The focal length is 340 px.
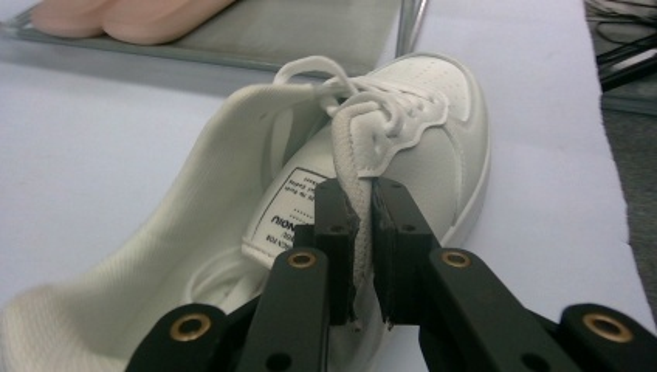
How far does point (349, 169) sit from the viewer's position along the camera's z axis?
0.108 m

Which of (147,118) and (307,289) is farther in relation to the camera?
(147,118)

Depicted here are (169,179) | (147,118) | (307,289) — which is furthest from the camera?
(147,118)

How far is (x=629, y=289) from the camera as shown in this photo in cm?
18.3

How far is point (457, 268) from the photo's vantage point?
0.067 meters

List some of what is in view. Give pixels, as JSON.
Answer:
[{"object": "laces", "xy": [364, 109]}]

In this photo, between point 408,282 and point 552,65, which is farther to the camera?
point 552,65

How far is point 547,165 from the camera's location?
233mm

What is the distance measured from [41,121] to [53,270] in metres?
0.167

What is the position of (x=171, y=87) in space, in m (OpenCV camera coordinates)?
(-0.149, -0.093, 0.318)

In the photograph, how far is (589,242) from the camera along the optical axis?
19.9cm

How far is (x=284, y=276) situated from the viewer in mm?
66

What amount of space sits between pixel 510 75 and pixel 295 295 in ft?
1.011

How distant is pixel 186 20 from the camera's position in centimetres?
35.3

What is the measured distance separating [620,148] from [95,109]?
4.553 feet

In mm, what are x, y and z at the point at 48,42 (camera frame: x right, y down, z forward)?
(-321, -164, 384)

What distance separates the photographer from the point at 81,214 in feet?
0.785

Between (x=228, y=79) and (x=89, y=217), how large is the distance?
0.543 ft
